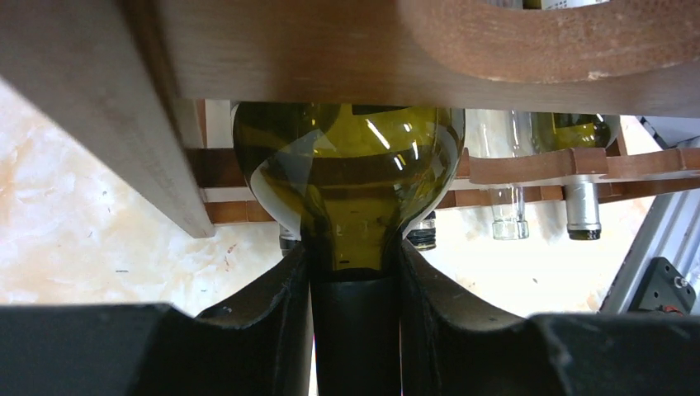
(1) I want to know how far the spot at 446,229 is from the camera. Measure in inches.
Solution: I'd estimate 13.2 in.
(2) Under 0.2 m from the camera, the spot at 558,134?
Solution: Nope.
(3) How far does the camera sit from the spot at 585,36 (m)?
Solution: 0.067 m.
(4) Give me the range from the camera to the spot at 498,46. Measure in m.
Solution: That's 0.064 m.
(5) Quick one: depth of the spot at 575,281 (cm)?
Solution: Approximately 37.9 cm.
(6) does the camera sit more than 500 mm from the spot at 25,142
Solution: Nope.
